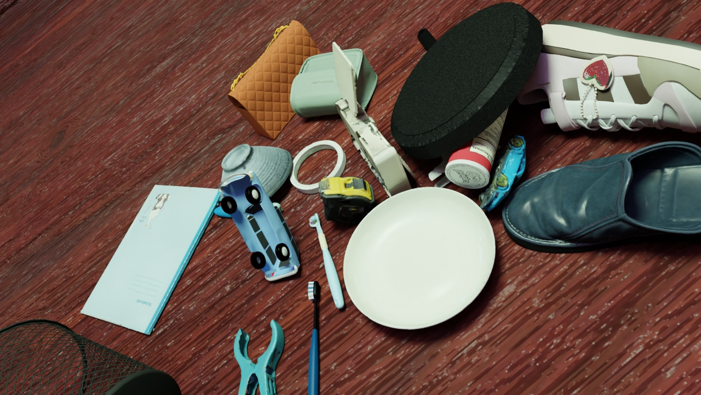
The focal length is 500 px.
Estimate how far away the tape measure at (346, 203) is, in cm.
66.5
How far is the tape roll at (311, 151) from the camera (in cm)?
77.0
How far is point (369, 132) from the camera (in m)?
0.626
